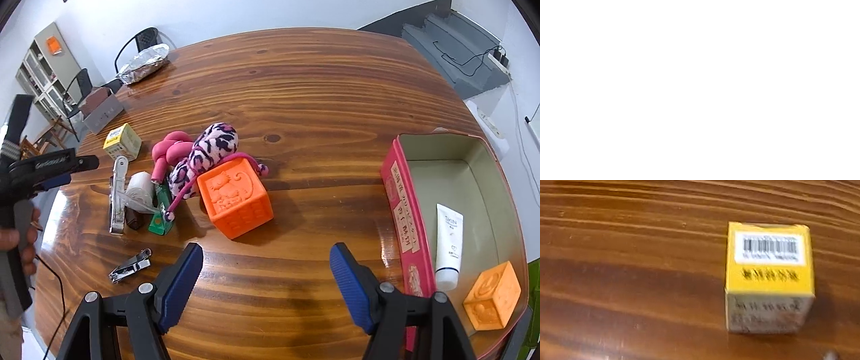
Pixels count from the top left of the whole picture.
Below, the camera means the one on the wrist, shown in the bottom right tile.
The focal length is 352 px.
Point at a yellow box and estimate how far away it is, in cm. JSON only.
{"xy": [769, 279], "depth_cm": 17.3}
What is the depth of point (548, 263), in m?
0.23
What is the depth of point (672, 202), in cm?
25.7
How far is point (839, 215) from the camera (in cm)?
26.1
